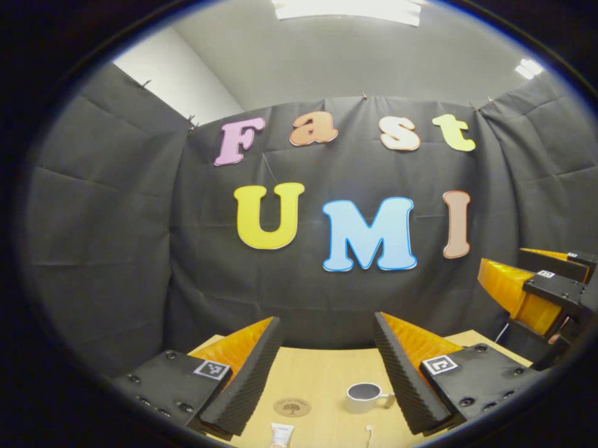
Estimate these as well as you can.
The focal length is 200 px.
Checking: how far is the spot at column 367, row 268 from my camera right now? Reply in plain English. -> 83.3 centimetres from the camera.
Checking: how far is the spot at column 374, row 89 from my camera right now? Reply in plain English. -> 229.2 centimetres from the camera.
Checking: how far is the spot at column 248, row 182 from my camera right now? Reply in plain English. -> 114.9 centimetres from the camera.
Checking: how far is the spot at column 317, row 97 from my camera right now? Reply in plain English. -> 283.0 centimetres from the camera.
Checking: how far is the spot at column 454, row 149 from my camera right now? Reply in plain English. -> 86.1 centimetres from the camera.
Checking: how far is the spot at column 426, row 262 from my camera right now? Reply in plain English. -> 77.4 centimetres from the camera.
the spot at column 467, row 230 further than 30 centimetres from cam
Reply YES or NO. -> YES
